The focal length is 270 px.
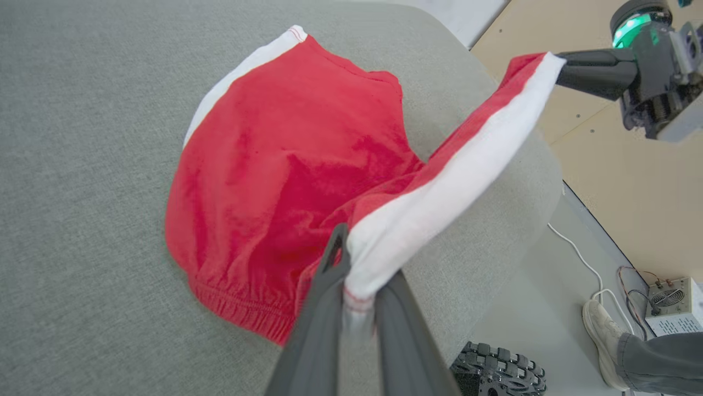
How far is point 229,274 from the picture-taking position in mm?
155

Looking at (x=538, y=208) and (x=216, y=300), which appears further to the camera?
(x=538, y=208)

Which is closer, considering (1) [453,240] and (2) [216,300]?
(2) [216,300]

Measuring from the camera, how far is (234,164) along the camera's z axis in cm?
18.6

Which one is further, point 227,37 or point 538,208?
point 538,208

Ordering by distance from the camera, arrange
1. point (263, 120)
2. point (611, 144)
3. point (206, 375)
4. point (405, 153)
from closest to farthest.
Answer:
point (206, 375) < point (263, 120) < point (405, 153) < point (611, 144)

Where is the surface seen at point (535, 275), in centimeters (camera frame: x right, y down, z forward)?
(69.6, 31.9, 100.0)

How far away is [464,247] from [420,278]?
70mm

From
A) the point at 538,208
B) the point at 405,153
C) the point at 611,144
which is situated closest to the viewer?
the point at 405,153

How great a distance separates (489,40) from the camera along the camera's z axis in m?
1.175

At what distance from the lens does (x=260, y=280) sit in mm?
161

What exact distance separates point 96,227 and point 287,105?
157 millimetres

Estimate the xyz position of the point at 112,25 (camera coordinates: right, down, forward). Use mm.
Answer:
(-211, -147, 227)

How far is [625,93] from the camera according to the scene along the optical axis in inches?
8.02

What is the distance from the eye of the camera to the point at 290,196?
19.0cm

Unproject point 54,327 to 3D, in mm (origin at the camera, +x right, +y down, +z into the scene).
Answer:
(-144, 66, 122)

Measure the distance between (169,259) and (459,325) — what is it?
0.226m

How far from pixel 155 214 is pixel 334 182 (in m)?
0.120

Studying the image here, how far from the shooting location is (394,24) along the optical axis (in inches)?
18.60

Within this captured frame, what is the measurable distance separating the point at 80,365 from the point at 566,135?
1.685 metres

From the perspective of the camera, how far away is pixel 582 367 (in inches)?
34.09

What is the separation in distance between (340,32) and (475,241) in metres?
0.325

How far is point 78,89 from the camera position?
181mm
